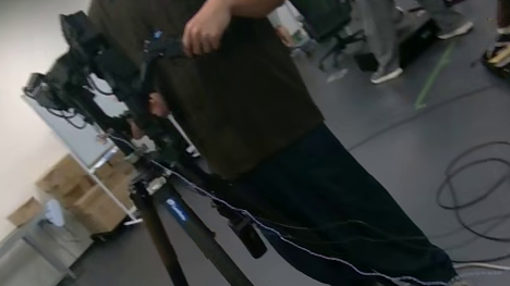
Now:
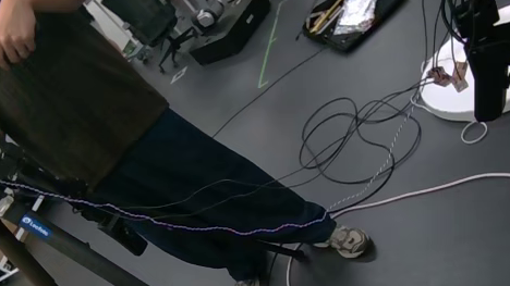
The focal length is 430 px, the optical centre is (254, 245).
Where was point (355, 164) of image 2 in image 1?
[498, 219]
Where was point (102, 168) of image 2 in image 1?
[245, 165]
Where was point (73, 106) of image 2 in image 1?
[236, 103]
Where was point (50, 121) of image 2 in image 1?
[212, 113]
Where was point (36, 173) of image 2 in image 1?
[190, 165]
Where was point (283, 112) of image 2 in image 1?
[434, 141]
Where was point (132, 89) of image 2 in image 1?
[293, 98]
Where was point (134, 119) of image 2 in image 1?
[287, 126]
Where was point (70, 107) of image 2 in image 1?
[233, 104]
